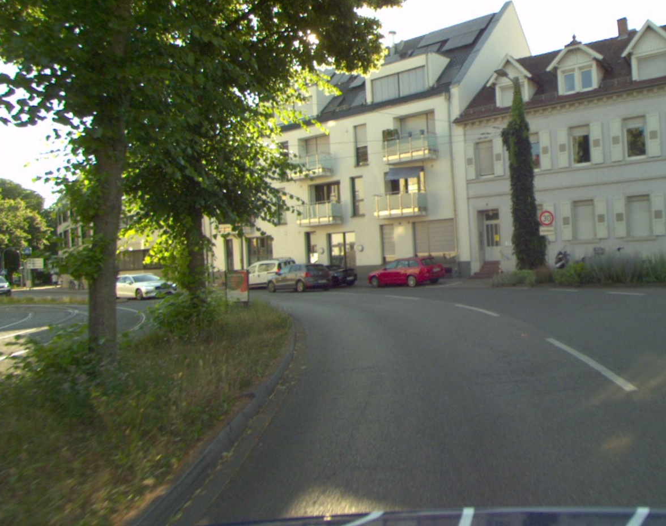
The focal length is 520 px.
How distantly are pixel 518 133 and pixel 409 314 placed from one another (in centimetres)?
1045

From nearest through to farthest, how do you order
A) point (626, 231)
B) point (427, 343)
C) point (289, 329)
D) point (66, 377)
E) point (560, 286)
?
point (66, 377), point (427, 343), point (289, 329), point (560, 286), point (626, 231)

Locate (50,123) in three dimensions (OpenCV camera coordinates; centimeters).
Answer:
(-298, -156, 676)

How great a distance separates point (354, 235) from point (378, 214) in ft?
21.5

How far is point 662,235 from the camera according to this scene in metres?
19.8

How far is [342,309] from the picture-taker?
15.8 m

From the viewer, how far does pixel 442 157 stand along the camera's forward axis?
90.6 ft

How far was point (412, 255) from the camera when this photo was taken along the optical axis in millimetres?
29475

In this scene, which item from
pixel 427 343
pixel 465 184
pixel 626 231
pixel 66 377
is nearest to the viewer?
pixel 66 377

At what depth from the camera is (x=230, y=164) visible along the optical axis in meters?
10.8

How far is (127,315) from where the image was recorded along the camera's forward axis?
2283cm

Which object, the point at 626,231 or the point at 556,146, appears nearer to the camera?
the point at 626,231

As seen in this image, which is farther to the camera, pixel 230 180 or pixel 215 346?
pixel 230 180

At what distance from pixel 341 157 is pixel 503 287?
16522mm

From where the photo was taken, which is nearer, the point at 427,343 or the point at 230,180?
the point at 427,343

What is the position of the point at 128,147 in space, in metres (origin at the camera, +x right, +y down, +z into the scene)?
(-2.29, -1.38, 6.99)

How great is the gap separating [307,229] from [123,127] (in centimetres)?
2948

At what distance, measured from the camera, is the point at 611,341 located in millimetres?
7344

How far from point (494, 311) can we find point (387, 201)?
17.9 meters

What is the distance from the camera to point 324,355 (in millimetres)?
8815

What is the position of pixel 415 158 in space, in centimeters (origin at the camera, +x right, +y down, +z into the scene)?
(465, -565, 2777)

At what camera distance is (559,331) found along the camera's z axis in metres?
8.55

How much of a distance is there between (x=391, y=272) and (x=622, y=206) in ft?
38.4
